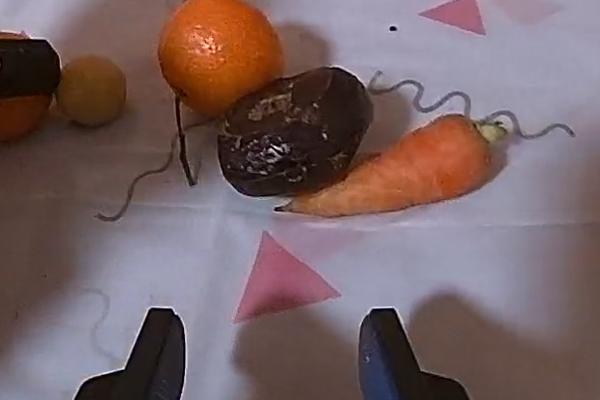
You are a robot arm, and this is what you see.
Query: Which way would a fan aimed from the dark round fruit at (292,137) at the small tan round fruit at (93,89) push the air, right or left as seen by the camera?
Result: Left
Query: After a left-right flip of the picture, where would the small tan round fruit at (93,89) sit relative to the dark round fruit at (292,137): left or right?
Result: Right
